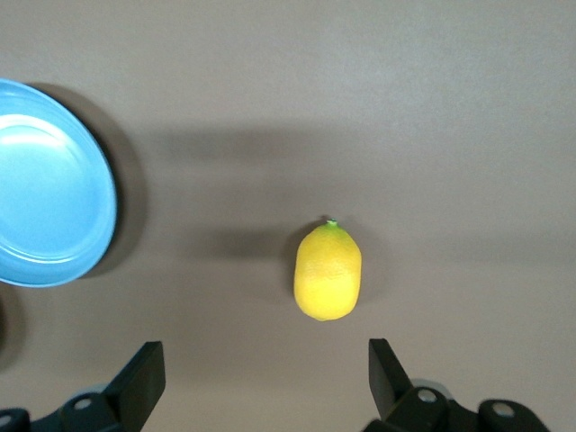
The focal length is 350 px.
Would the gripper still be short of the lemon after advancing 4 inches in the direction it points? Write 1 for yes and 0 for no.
1
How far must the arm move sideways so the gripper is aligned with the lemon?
right: 1.7 inches
